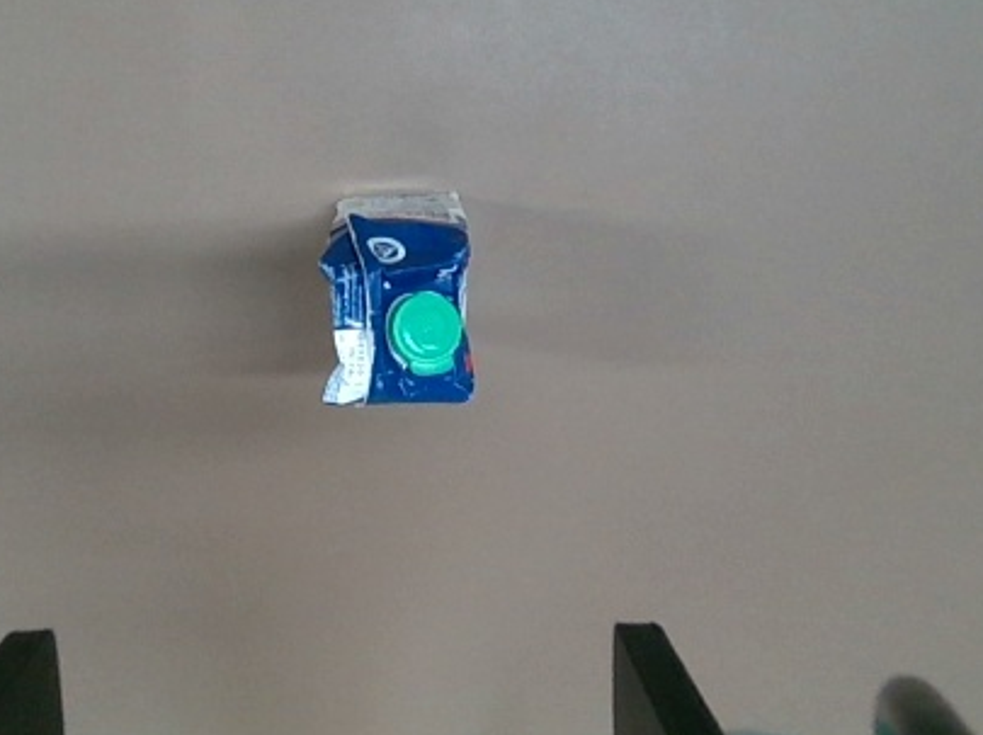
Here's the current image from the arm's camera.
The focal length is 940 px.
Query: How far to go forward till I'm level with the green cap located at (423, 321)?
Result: Looks like 23.7 cm.
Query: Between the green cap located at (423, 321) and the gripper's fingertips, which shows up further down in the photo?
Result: In the photo, the gripper's fingertips appear further down.
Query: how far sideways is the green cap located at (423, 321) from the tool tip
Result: 2.3 cm right or so.
